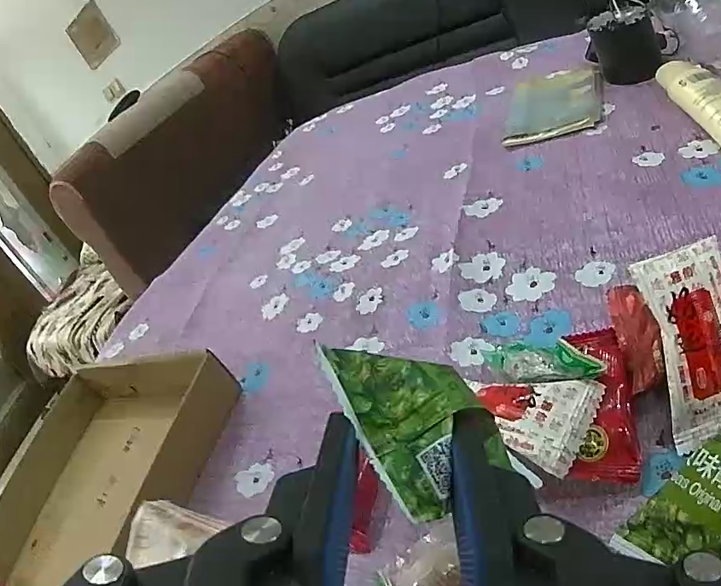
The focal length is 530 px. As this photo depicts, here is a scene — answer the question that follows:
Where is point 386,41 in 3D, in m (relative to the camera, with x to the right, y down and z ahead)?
(0.064, -0.731, 1.399)

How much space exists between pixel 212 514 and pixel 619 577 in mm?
248

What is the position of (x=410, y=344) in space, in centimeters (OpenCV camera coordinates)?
(2.7, 2.8, 28.0)

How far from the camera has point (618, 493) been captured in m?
0.16

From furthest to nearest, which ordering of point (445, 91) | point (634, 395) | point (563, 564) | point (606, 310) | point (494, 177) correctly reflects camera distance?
point (445, 91) > point (494, 177) > point (606, 310) > point (634, 395) > point (563, 564)

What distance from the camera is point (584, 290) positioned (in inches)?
9.41

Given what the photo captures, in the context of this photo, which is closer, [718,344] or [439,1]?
[718,344]

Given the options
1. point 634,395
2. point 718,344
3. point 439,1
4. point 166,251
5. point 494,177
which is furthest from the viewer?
point 166,251

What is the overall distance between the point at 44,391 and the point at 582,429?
3.29 metres

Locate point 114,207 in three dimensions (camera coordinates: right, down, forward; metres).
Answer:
(-0.678, -0.231, 1.316)

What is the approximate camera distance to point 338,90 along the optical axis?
154.8cm

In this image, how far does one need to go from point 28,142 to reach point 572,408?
3.66m

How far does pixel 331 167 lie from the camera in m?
0.56

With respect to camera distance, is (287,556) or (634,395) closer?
(287,556)

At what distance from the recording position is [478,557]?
0.239ft

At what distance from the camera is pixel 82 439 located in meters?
0.40

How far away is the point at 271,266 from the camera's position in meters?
0.45

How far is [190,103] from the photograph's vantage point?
59.42 inches

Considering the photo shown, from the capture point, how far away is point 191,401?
0.29 m

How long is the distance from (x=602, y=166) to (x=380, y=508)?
0.805 ft

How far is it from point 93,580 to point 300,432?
0.701ft

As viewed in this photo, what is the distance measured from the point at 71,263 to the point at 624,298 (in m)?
3.51

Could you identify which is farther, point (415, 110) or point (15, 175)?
point (15, 175)
